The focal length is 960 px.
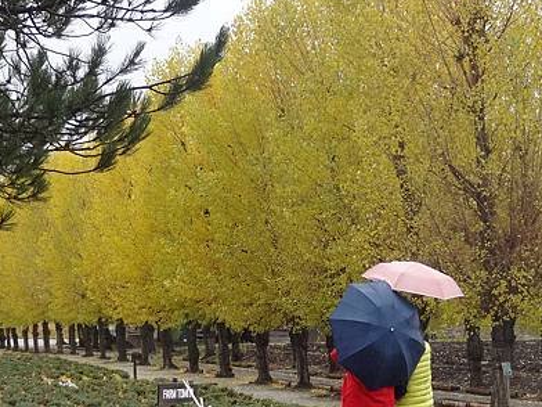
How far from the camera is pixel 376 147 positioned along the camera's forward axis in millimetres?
18703

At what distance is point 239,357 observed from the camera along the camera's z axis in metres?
42.8

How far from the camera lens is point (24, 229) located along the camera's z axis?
4992 centimetres

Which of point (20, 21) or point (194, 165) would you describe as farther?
point (194, 165)

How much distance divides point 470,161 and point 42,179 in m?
12.1

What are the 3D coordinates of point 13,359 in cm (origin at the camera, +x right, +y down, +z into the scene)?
(-970, 585, 3569)

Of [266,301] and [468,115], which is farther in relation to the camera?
[266,301]

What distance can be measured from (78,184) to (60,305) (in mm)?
6095

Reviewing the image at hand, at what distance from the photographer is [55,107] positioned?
6.46 m

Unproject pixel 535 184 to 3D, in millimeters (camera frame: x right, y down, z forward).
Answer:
(4947, -346, 18060)

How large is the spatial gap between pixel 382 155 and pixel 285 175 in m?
4.39

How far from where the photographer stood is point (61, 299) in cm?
4448

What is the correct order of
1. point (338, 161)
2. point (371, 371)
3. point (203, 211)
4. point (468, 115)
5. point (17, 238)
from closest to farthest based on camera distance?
point (371, 371), point (468, 115), point (338, 161), point (203, 211), point (17, 238)

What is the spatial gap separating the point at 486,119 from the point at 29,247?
118 ft

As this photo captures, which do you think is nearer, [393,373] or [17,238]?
[393,373]

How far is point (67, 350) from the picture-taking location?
5944 centimetres

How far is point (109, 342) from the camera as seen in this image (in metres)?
59.7

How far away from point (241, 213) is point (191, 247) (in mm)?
2616

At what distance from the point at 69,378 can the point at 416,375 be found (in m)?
20.1

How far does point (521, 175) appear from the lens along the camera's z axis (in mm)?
18059

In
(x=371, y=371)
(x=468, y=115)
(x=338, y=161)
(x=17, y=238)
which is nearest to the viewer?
(x=371, y=371)

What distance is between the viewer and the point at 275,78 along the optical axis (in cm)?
2573

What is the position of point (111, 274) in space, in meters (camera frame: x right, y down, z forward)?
(-5.93, 2.64, 35.43)
